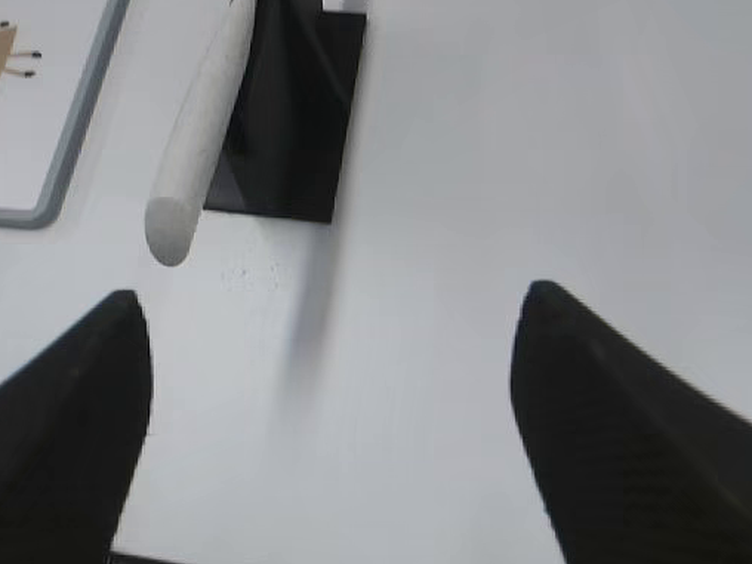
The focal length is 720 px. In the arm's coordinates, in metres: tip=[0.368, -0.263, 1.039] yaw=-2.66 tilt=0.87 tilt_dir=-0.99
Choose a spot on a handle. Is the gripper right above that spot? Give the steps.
Handle: pixel (185, 172)
Spot straight below the gripper: (387, 470)
Error right in the image ~ -0.066 m
Error up in the image ~ 0.094 m
Image right, in the arm's axes = (cos(yaw), sin(yaw)) = (cos(-2.66), sin(-2.66)) = (-0.886, -0.463)
Image up, in the arm's axes = (-sin(yaw), cos(yaw)) = (0.463, -0.886)
Move = error right * image right + error up * image up = -0.066 * (-0.886, -0.463) + 0.094 * (0.463, -0.886) = (0.102, -0.053) m
New position = tip + move = (0.368, -0.263) + (0.102, -0.053) = (0.470, -0.316) m
Distance to move = sqrt(0.102**2 + (-0.053)**2) = 0.115 m
Lined up (within 0.02 m)? 0.115 >= 0.02, so no
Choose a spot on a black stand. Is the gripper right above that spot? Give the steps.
Black stand: pixel (282, 160)
Spot straight below the gripper: (387, 470)
Error right in the image ~ -0.050 m
Error up in the image ~ 0.158 m
Image right, in the arm's axes = (cos(yaw), sin(yaw)) = (cos(-2.66), sin(-2.66)) = (-0.886, -0.463)
Image up, in the arm's axes = (-sin(yaw), cos(yaw)) = (0.463, -0.886)
Move = error right * image right + error up * image up = -0.050 * (-0.886, -0.463) + 0.158 * (0.463, -0.886) = (0.117, -0.117) m
New position = tip + move = (0.368, -0.263) + (0.117, -0.117) = (0.485, -0.380) m
Distance to move = sqrt(0.117**2 + (-0.117)**2) = 0.165 m
Lined up (within 0.02 m)? 0.165 >= 0.02, so no
